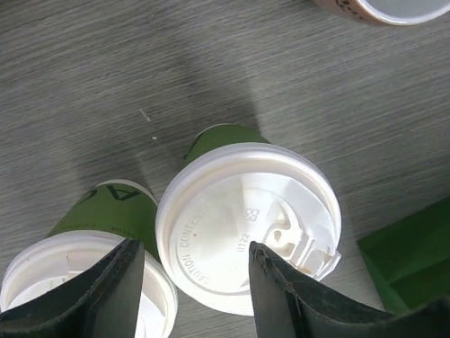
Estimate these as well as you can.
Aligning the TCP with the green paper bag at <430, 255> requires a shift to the right.
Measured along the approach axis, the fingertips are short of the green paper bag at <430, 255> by 0.052 m.
